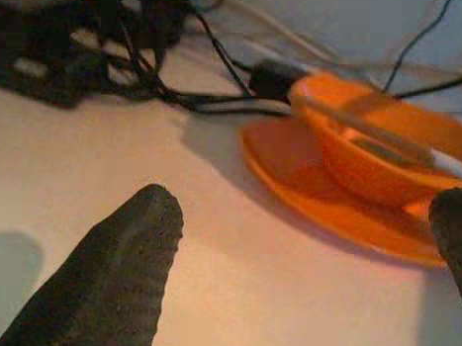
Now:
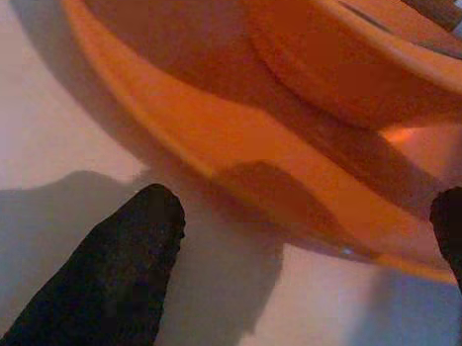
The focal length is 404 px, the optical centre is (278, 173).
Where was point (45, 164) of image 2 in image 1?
[268, 232]
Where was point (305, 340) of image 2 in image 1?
[389, 288]
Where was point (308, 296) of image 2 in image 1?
[385, 272]
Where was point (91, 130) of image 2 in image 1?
[276, 217]
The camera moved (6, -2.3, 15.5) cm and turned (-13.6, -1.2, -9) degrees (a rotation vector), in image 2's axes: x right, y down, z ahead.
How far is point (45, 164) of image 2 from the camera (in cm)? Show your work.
Same point in image 1: (268, 232)
Lens distortion: small
Corrected for the turn = (268, 232) rotated by (13.6, 1.2, 9) degrees = (275, 134)
Shift in x = 275 - 45 = 230 px
Pixels from centre = 275 - 278 = -3 px
Depth = (focal length * move right - pixels from centre * move ahead) / shift = (404 * 6 - (-3) * 15.5) / 230 = (2424 - (-46.5)) / 230 = 2470.5 / 230 = 10.7 cm
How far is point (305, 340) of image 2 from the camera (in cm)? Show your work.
Same point in image 1: (389, 288)
Lens distortion: small
Corrected for the turn = (389, 288) rotated by (13.6, 1.2, 9) degrees = (382, 206)
Shift in y = 206 - 340 = -134 px
Pixels from centre = 206 - 173 = 33 px
Depth = (focal length * move down - pixels from centre * move ahead) / shift = (404 * (-2.3) - 33 * 15.5) / (-134) = (-929.2 - 511.5) / (-134) = -1440.7 / (-134) = 10.8 cm
